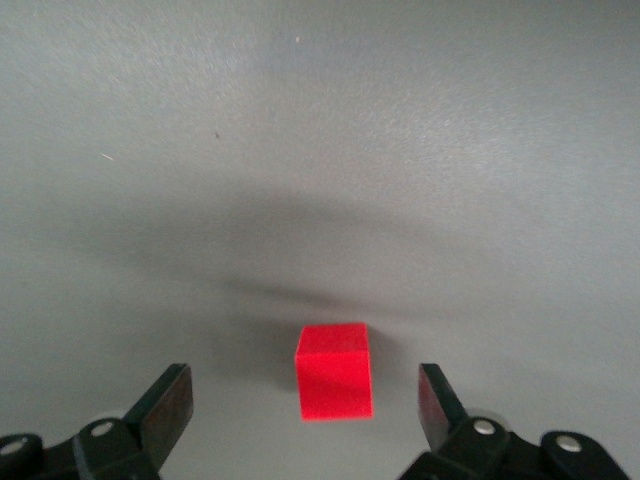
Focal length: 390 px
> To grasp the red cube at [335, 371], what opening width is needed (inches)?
Around 1.4 inches.
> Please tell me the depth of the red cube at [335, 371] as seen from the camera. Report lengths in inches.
Around 7.1 inches.
